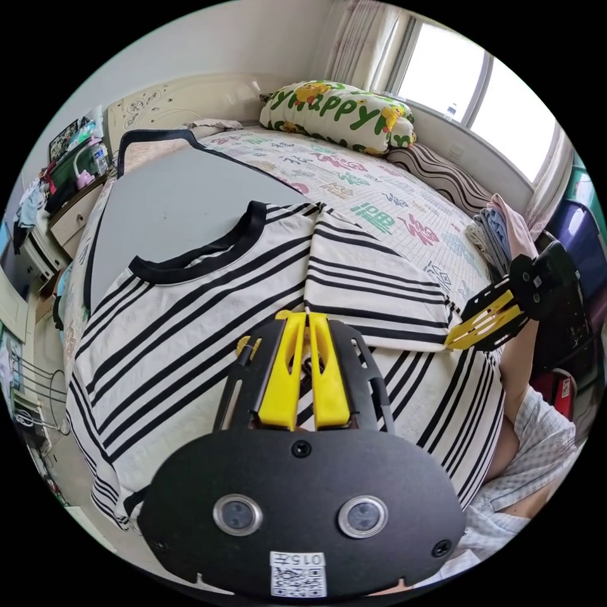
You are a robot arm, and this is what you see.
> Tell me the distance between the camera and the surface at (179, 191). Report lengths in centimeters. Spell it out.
thirty-one centimetres
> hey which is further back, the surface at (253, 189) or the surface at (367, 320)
the surface at (253, 189)
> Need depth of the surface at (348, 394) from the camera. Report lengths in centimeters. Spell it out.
seven centimetres
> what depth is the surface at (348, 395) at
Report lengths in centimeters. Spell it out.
seven centimetres
